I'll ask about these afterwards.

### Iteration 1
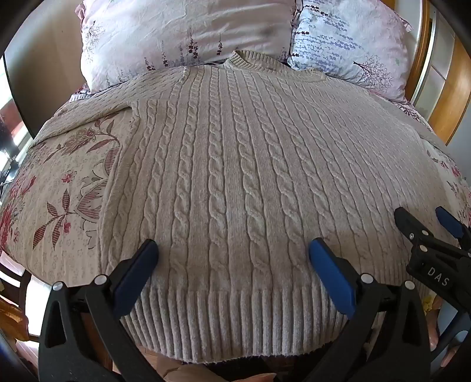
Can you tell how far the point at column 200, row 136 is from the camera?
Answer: approximately 0.169 metres

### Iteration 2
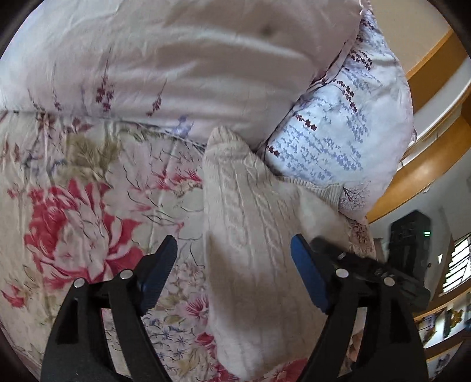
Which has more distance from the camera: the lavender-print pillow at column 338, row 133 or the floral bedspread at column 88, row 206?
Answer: the lavender-print pillow

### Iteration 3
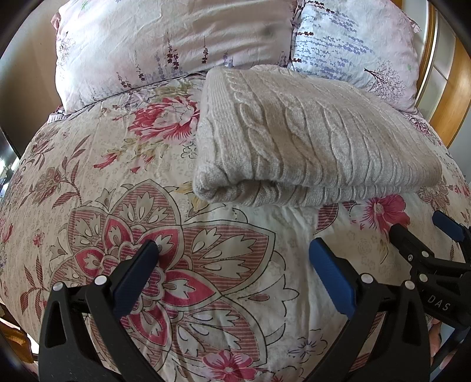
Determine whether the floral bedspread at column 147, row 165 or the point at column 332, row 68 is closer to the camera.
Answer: the floral bedspread at column 147, row 165
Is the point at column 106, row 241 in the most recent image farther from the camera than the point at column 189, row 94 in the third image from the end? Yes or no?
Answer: no
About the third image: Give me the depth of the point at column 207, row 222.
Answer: approximately 0.120 metres
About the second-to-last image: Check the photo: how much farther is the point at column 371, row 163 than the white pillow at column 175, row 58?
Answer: approximately 0.157 metres
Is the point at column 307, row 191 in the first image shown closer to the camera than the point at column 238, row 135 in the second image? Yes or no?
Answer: yes
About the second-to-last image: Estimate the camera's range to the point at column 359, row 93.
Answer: approximately 0.202 metres
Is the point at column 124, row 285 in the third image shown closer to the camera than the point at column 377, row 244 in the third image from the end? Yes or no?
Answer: yes
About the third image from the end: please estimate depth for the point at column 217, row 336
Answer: approximately 0.078 metres
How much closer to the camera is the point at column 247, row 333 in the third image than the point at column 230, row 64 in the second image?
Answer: 0.060 metres
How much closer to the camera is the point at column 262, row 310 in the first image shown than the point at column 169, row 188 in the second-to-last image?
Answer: 0.083 metres
